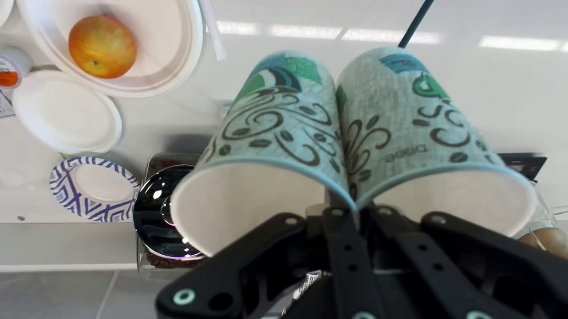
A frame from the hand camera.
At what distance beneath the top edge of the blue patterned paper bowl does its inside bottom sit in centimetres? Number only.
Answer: 2.2
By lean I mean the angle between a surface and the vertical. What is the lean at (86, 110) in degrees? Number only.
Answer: 89
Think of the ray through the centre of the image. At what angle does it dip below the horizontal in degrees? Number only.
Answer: 53
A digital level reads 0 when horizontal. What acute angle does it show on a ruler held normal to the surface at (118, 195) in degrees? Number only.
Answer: 79
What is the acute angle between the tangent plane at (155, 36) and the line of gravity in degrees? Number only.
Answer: 89
